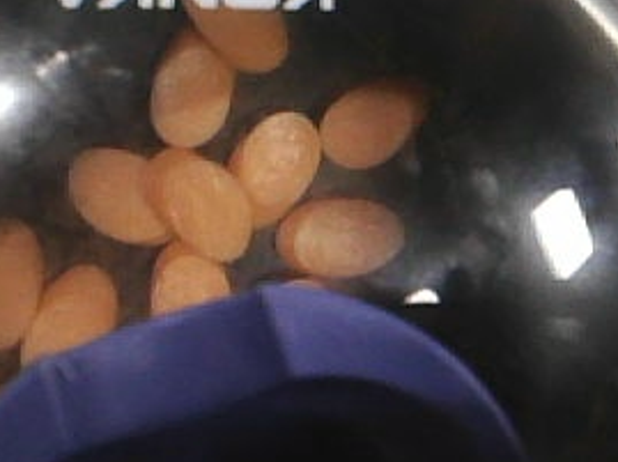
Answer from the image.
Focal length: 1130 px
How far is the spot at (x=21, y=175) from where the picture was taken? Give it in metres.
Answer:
It's 0.219 m away.
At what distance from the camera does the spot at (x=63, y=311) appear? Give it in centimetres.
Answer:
Maybe 22.5 cm.
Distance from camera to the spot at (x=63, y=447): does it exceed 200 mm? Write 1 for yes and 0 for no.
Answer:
0
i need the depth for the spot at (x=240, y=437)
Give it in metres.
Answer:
Around 0.098 m.
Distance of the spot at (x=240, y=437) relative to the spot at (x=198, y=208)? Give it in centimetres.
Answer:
I get 12.8 cm.
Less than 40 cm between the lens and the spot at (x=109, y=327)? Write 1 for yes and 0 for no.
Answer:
1
